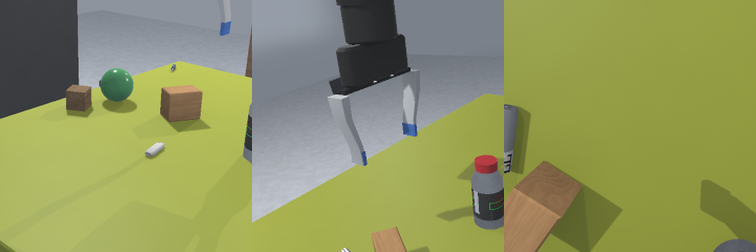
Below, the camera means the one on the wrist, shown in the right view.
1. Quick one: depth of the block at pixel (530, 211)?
Its depth is about 19.0 cm.
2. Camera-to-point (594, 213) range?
Somewhere near 23.8 cm.
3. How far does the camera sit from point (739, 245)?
Its depth is about 21.9 cm.
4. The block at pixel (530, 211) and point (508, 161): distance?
It's about 5.2 cm.
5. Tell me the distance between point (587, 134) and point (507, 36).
Just about 8.6 cm.
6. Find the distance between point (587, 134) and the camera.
I'd estimate 22.0 cm.
